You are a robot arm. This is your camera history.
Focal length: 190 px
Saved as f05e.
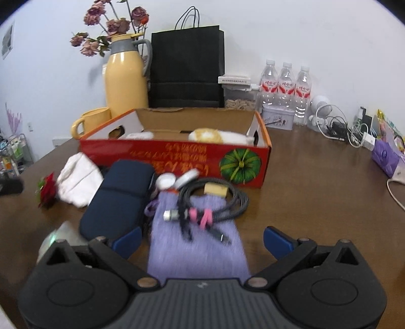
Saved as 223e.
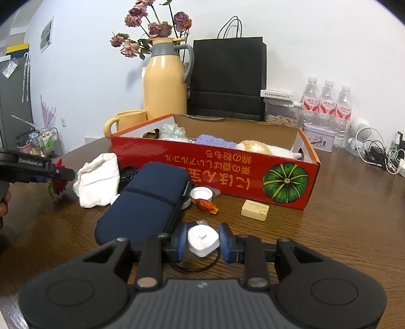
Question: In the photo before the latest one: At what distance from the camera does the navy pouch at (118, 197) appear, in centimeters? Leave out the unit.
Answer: 20.8

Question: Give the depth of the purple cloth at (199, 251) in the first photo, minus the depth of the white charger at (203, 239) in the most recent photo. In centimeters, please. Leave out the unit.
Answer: 4.7

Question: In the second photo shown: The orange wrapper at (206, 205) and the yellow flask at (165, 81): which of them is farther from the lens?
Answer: yellow flask

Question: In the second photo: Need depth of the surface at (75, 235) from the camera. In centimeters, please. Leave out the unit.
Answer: 18.4

